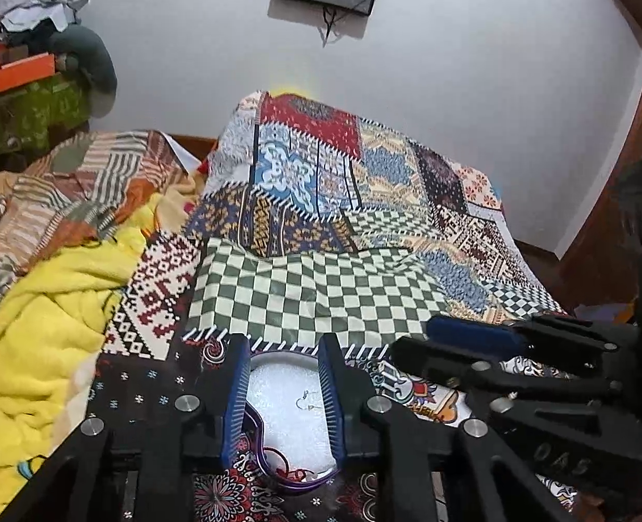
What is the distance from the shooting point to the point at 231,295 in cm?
26.0

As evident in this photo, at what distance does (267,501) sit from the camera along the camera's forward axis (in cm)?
16.1

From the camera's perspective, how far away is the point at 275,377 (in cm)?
21.9

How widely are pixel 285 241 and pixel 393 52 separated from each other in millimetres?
1205

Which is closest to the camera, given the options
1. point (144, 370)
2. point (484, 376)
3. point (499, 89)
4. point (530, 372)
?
point (484, 376)

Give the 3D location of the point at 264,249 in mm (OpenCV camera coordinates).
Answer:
(-75, -16, 421)

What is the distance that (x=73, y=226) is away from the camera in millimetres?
486

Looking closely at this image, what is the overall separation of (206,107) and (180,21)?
0.450 metres

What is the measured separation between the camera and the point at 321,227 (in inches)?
20.20

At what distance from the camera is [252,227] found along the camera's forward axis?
0.441 metres

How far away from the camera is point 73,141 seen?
714 mm

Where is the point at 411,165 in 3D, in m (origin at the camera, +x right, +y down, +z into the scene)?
(0.217, -0.224, 0.714)

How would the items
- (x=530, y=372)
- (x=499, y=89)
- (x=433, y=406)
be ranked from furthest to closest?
(x=499, y=89) → (x=530, y=372) → (x=433, y=406)

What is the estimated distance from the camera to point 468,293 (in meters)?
0.382

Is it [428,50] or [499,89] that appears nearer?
[428,50]

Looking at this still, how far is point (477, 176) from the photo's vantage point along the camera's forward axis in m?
0.817

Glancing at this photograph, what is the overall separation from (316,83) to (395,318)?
1.288 m

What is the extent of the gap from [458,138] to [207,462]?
171.7cm

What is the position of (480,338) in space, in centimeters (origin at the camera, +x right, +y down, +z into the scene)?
(8.6, 4.0, 15.3)

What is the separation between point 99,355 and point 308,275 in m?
0.206

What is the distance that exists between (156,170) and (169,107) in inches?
29.41

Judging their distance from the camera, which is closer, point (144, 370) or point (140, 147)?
point (144, 370)

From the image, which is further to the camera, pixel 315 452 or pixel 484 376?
pixel 315 452
